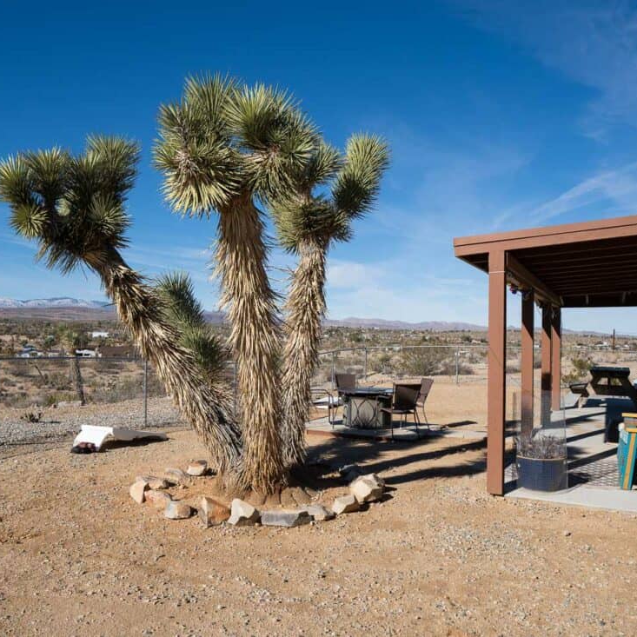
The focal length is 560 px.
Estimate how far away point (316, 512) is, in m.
5.457
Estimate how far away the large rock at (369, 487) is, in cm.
593.0
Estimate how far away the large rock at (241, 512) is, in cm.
527.7
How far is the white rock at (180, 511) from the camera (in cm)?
550.4
